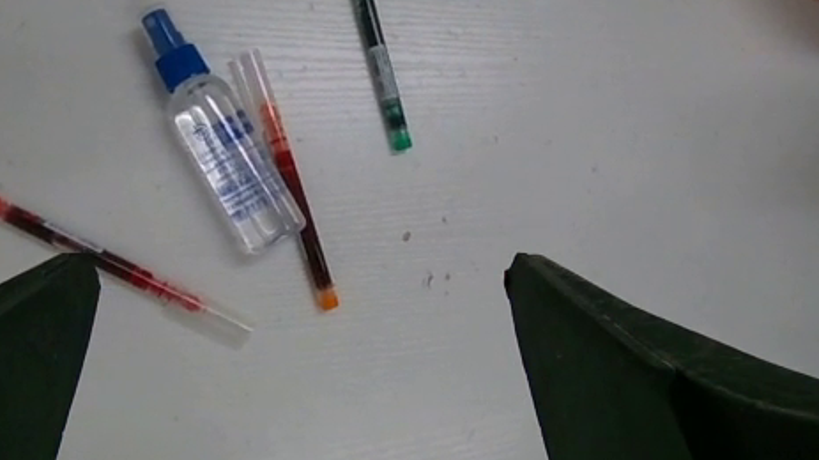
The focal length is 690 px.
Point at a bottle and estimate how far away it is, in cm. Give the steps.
Pixel: (246, 186)
Endpoints: (147, 12), (277, 242)
Apparent span = sqrt((277 - 147)**2 + (242 - 12)**2) = 264 px
Actual span ~ 12.8 cm
Depth = focal length * actual span / apparent span = 690 * 12.8 / 264 = 33.5 cm
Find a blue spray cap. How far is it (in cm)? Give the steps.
Pixel: (179, 62)
Endpoints: (153, 9), (187, 79)
Apparent span = sqrt((187 - 153)**2 + (79 - 9)**2) = 78 px
Actual span ~ 3.9 cm
Depth = focal length * actual span / apparent span = 690 * 3.9 / 78 = 34.5 cm
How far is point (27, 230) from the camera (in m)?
0.324
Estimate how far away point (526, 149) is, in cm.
40.7
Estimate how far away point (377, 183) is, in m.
0.379
